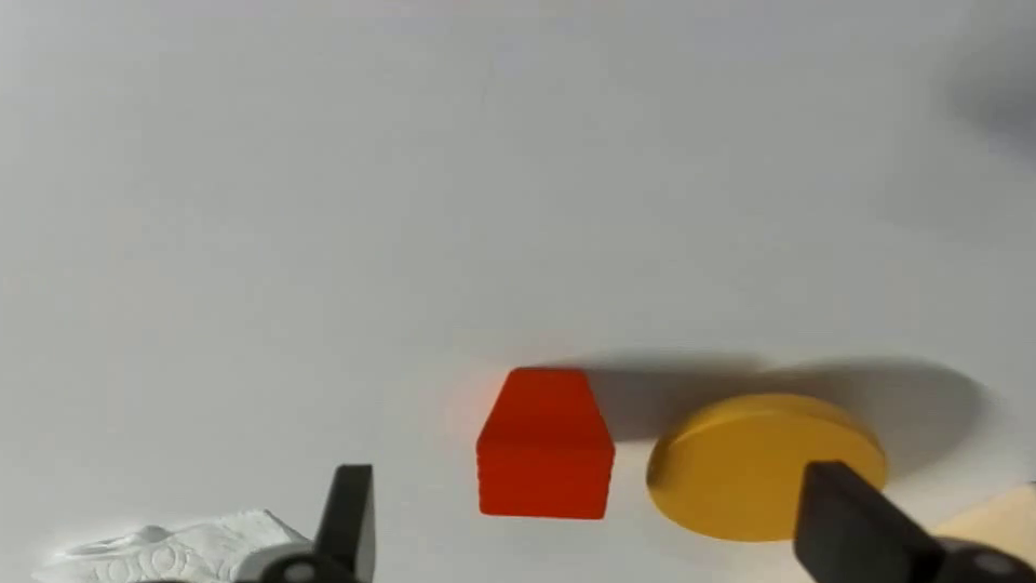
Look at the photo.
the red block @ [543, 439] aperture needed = 4.0 cm.
